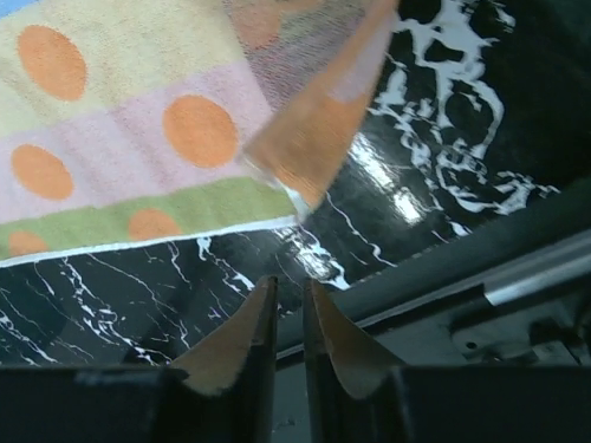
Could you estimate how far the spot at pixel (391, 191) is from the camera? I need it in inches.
around 9.9 inches
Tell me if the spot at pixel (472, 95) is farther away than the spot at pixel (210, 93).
no
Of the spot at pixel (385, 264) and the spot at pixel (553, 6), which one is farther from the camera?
the spot at pixel (385, 264)
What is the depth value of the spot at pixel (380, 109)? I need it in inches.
around 8.9 inches
